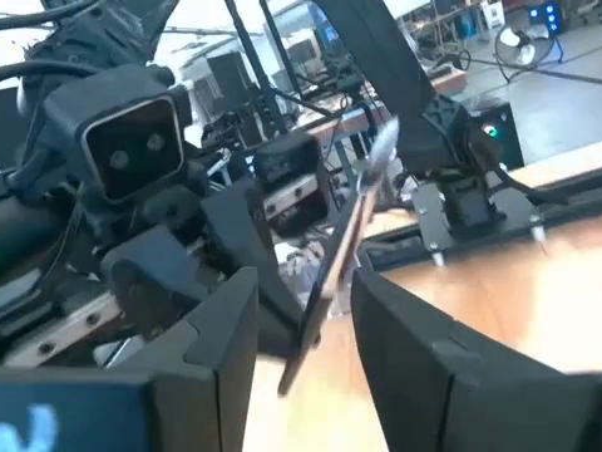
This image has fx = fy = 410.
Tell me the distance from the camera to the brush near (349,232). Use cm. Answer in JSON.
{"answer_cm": 14.9}
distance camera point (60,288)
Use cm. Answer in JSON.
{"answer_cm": 16.6}
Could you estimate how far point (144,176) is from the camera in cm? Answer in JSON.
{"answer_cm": 18.4}
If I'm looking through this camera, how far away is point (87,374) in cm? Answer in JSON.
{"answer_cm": 3.3}
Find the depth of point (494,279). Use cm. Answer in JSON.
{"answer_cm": 44.2}
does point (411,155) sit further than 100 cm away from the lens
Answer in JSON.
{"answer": false}
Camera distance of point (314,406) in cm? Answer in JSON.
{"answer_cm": 37.6}
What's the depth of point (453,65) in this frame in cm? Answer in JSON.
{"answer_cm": 172.5}
